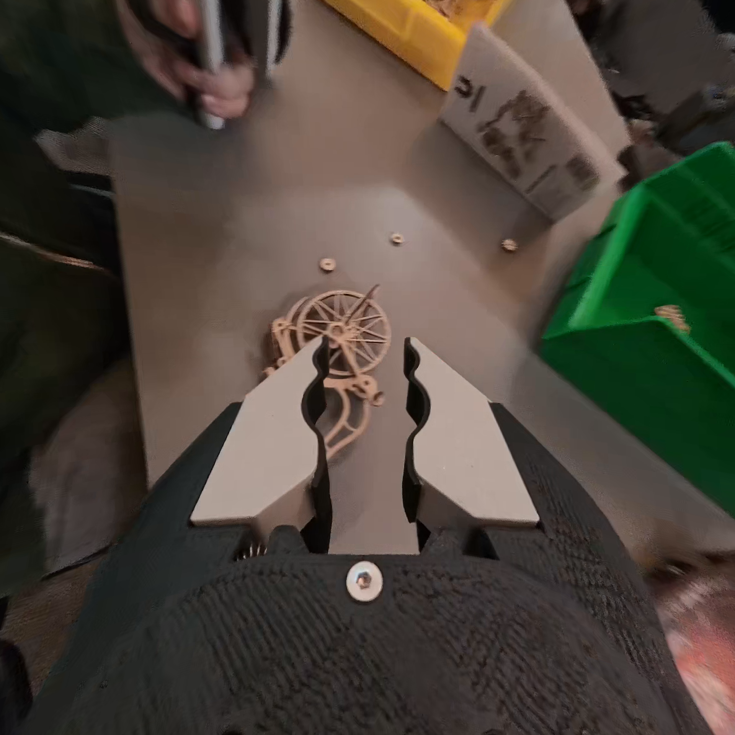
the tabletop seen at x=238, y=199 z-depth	241 millimetres
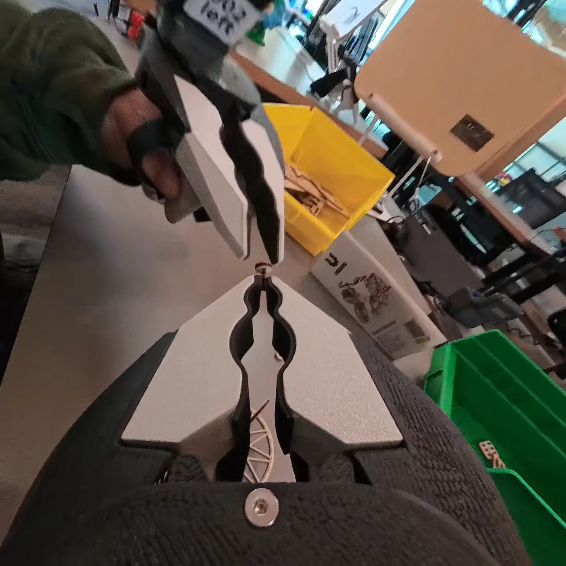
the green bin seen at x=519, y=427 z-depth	380 millimetres
